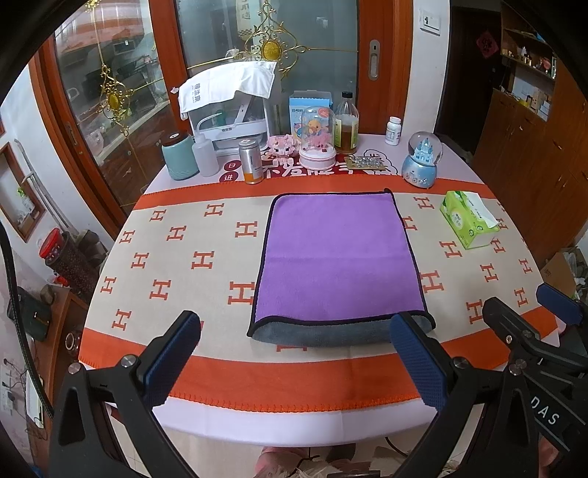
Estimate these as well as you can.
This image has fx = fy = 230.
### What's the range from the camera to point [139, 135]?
31.4 in.

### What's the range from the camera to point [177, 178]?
24.3 in.

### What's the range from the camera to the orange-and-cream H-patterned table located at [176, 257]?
17.2 in.

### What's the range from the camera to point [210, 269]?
16.3 in.

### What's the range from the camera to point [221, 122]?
23.6 in.

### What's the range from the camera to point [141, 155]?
35.5 in.

